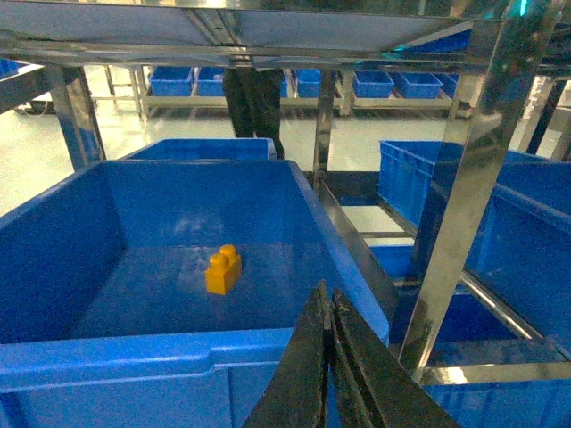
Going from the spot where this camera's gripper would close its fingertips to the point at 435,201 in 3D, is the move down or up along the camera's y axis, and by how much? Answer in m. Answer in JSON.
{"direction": "up", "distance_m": 0.042}

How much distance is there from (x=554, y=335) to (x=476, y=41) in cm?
41.3

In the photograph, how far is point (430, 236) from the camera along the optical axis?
33.7cm

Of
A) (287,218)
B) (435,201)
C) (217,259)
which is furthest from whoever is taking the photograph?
(287,218)

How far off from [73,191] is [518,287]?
0.668m

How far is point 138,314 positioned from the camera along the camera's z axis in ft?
1.669

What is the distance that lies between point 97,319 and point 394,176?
0.793m

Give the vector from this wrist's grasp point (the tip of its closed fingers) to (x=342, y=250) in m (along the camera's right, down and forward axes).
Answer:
(0.037, 0.003, 0.234)

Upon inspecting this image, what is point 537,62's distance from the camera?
0.249 m

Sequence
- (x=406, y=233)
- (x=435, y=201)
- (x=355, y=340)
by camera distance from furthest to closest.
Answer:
(x=406, y=233) > (x=435, y=201) > (x=355, y=340)

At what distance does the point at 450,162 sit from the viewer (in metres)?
0.299

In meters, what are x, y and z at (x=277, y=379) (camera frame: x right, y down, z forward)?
(-0.003, 0.030, 0.068)

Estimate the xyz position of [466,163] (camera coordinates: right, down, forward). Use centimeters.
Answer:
(13.9, -4.8, 28.7)

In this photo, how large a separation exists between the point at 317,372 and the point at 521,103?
11.04 inches

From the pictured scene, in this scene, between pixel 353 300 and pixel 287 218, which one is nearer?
pixel 353 300

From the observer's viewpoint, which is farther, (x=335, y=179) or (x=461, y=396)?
(x=335, y=179)

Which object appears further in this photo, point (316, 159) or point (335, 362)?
point (316, 159)

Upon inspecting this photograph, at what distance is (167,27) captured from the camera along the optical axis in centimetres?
33.5

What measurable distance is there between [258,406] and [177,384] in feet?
0.598

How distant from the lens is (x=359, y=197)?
1.150 m

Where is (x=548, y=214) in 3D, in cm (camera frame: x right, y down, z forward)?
(32.2, -1.1, 45.0)

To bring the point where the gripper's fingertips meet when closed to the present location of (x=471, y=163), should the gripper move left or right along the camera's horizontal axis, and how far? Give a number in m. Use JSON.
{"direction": "right", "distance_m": 0.134}

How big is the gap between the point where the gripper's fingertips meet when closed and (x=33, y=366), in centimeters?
18.5

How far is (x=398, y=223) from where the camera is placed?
996mm

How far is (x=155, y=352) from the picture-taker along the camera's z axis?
0.203 m

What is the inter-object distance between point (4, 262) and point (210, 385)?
285 millimetres

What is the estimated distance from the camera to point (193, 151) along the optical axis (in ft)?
3.490
